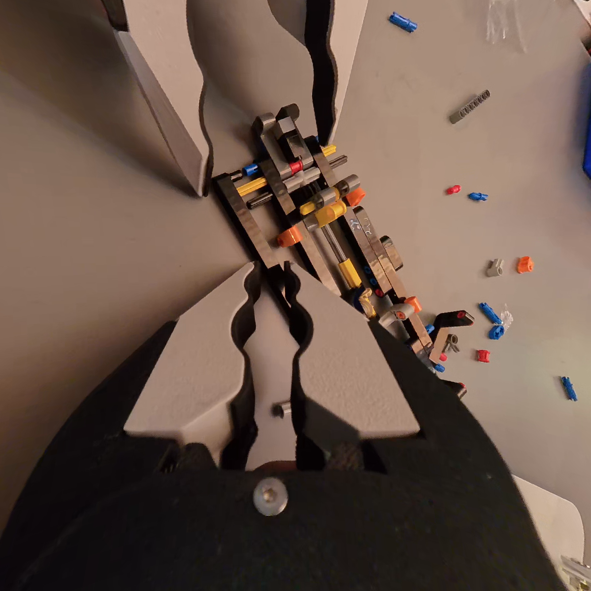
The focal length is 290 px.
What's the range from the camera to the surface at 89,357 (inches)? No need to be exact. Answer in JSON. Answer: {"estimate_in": 5}
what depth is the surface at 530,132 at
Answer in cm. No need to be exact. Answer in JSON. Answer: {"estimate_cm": 31}
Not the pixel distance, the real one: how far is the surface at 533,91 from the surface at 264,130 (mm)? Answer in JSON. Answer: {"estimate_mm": 342}
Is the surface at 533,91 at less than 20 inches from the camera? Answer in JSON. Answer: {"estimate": true}
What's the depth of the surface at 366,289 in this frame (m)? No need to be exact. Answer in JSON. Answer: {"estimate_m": 0.18}
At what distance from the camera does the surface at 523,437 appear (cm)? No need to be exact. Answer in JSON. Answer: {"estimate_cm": 26}
